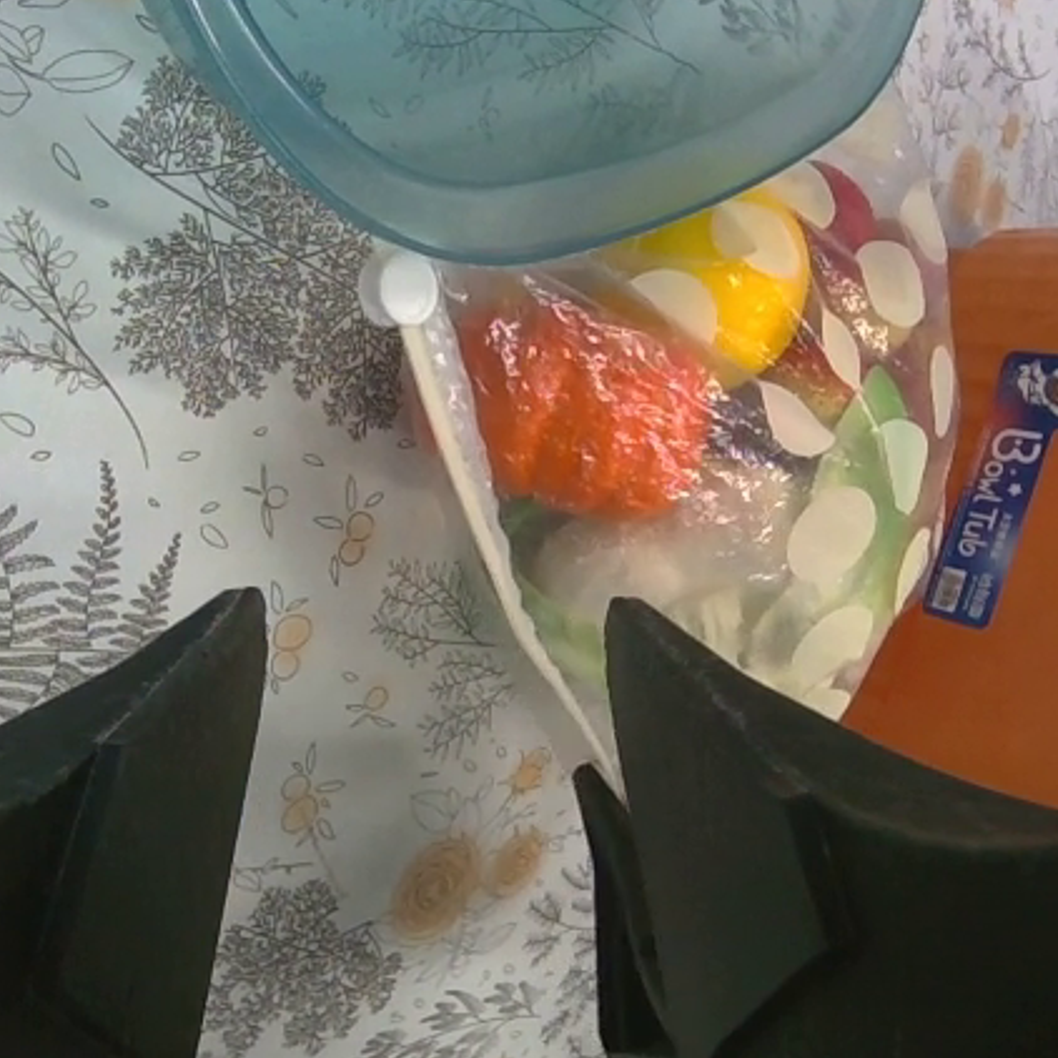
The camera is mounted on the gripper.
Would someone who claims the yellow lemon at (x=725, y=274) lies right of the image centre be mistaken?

No.

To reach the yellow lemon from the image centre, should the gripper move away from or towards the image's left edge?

Away from.

